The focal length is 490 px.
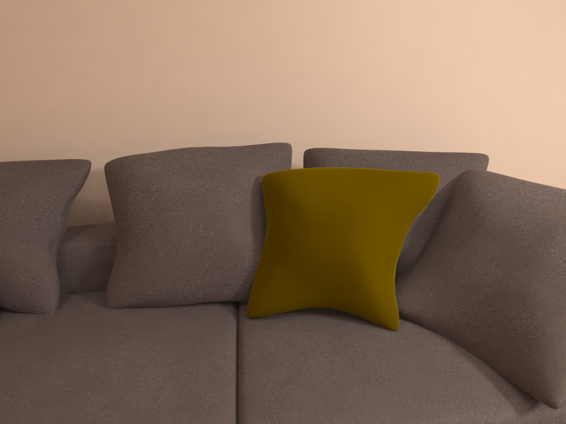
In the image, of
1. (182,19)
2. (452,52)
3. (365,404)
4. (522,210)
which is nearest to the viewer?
(365,404)

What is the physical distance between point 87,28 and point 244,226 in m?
1.21

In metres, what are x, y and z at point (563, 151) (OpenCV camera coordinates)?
(1.49, -0.32, 2.60)

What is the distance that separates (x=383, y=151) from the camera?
2.02m

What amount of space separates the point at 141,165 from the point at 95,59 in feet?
2.29

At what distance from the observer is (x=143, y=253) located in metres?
1.85

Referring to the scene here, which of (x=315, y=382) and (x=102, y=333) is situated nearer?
(x=315, y=382)

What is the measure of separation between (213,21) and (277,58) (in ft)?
1.11

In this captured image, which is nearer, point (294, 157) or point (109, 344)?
point (109, 344)

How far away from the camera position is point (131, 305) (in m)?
1.88

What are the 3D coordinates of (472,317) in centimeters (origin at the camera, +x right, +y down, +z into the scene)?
(57, 32, 147)

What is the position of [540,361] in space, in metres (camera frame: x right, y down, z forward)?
(0.67, 0.39, 1.28)

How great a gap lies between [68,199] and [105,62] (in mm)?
687

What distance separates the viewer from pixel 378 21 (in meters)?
2.31

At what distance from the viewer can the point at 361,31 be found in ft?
7.61

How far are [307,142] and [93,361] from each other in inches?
56.4

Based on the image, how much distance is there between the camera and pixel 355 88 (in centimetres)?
240

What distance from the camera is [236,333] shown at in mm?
1749

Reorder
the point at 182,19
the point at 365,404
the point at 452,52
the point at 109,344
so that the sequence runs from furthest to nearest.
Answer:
the point at 452,52 > the point at 182,19 > the point at 109,344 > the point at 365,404

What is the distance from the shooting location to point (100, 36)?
2.23 m

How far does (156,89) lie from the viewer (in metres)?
2.32

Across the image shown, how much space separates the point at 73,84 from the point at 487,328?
79.5 inches

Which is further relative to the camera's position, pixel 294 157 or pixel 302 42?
pixel 294 157
